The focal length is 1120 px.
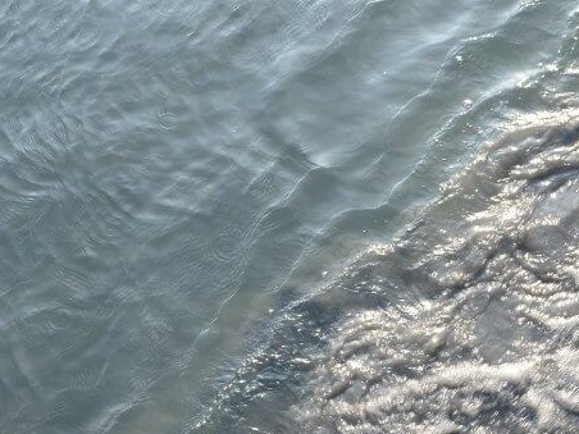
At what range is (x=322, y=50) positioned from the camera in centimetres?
808

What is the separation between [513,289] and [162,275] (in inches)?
85.0

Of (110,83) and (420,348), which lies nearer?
(420,348)

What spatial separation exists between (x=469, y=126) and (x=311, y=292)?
1.61 m

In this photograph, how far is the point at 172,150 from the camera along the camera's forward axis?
766 cm

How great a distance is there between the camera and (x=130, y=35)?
8.70 metres

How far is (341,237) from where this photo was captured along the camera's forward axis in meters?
6.74

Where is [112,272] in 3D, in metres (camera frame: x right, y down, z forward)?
(-1.07, 0.35, 7.01)

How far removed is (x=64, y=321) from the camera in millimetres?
6794

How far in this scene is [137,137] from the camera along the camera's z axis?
7821 mm

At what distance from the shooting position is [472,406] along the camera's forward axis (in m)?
5.49

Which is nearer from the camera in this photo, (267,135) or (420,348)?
(420,348)

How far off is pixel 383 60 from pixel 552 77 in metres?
1.21

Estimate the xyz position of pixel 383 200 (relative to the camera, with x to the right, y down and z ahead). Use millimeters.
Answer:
(578, -99, 6872)

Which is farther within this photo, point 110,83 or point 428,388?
point 110,83

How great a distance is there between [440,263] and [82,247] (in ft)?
7.55

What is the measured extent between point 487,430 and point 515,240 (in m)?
1.37

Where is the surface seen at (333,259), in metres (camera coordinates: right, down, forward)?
(0.26, 0.25, 6.62)

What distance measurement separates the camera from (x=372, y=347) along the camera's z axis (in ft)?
19.6

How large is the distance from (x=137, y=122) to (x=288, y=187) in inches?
53.6

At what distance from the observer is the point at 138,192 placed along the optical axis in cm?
745
